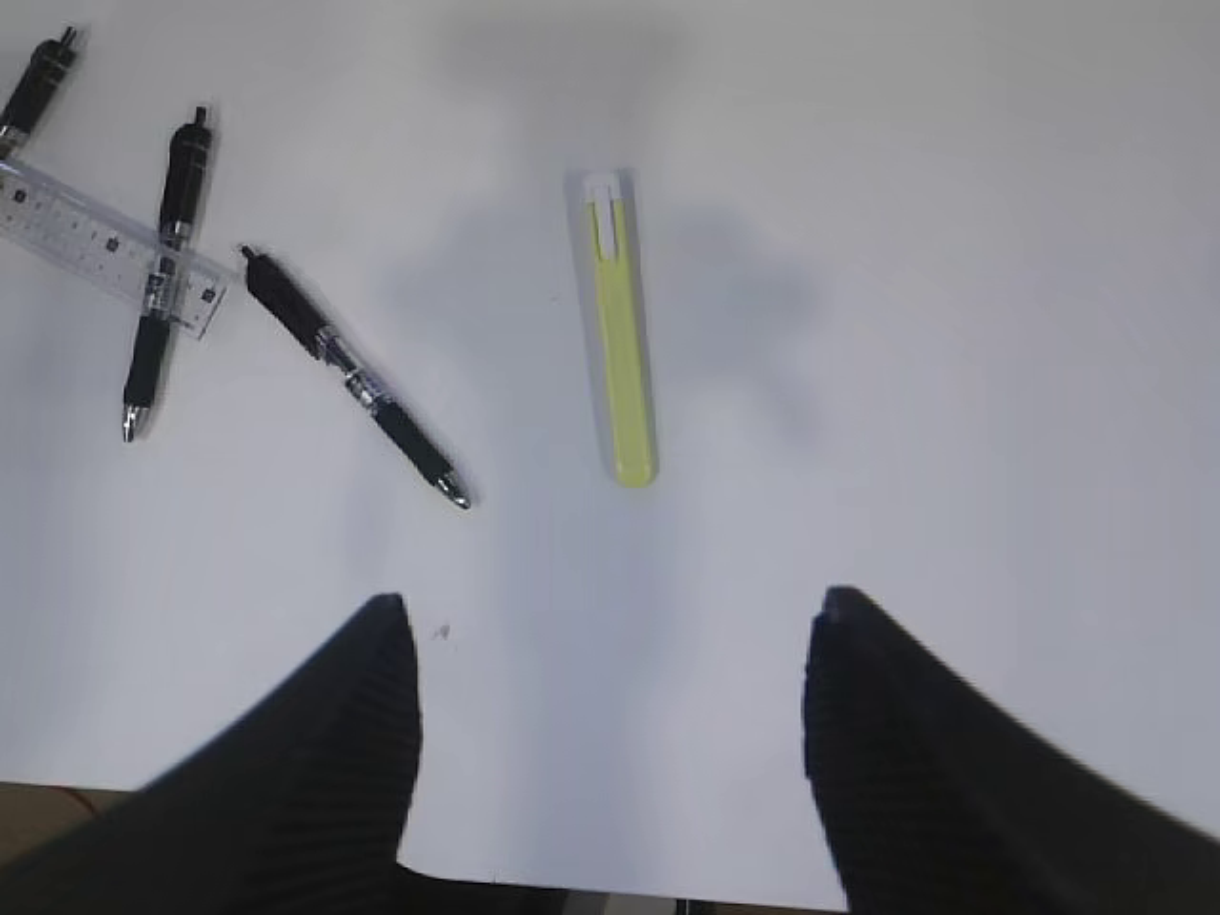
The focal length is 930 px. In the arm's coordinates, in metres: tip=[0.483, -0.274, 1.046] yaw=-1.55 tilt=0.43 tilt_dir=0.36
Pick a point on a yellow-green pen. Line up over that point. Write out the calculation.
Yellow-green pen: at (603, 189)
Where the gripper would land: (690, 468)
Error right in the picture ≈ -0.035 m
Error up in the picture ≈ 0.112 m
Picture right, in the arm's axes = (cos(yaw), sin(yaw)) = (cos(-1.55), sin(-1.55)) = (0.021, -1.000)
Picture up, in the arm's axes = (-sin(yaw), cos(yaw)) = (1.000, 0.021)
Move = error right × picture right + error up × picture up = -0.035 × (0.021, -1.000) + 0.112 × (1.000, 0.021) = (0.111, 0.037) m
Target = tip + move = (0.483, -0.274) + (0.111, 0.037) = (0.594, -0.237) m
Distance to move = √(0.111² + 0.037²) = 0.117 m
Lined up already (within 0.02 m)? 0.117 ≥ 0.02, so no
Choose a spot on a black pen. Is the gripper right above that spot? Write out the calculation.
Black pen: at (269, 284)
Where the gripper would land: (690, 468)
Error right in the picture ≈ -0.176 m
Error up in the picture ≈ 0.077 m
Picture right, in the arm's axes = (cos(yaw), sin(yaw)) = (cos(-1.55), sin(-1.55)) = (0.021, -1.000)
Picture up, in the arm's axes = (-sin(yaw), cos(yaw)) = (1.000, 0.021)
Move = error right × picture right + error up × picture up = -0.176 × (0.021, -1.000) + 0.077 × (1.000, 0.021) = (0.073, 0.178) m
Target = tip + move = (0.483, -0.274) + (0.073, 0.178) = (0.556, -0.096) m
Distance to move = √(0.073² + 0.178²) = 0.192 m
Lined up (within 0.02 m)? 0.192 ≥ 0.02, so no
